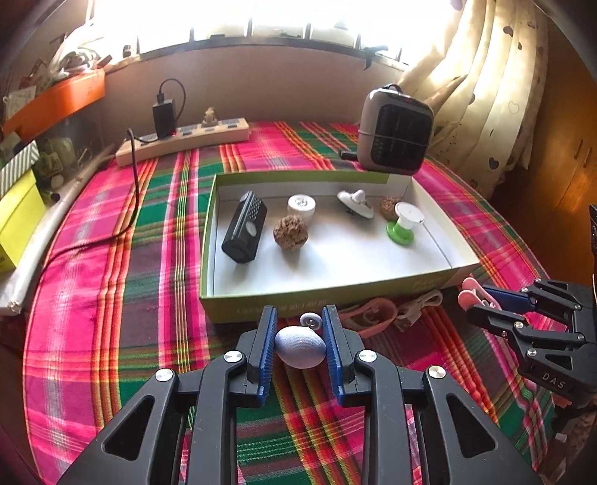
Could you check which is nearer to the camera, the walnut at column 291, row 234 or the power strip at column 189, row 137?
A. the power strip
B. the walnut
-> B. the walnut
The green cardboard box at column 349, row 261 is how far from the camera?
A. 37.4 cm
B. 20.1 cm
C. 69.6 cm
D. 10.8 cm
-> B. 20.1 cm
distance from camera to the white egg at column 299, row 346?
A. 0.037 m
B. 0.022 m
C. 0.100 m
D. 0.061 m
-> C. 0.100 m
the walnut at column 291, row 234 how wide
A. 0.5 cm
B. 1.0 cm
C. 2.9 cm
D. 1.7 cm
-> C. 2.9 cm
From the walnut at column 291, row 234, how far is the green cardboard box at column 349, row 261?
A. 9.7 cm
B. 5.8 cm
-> B. 5.8 cm
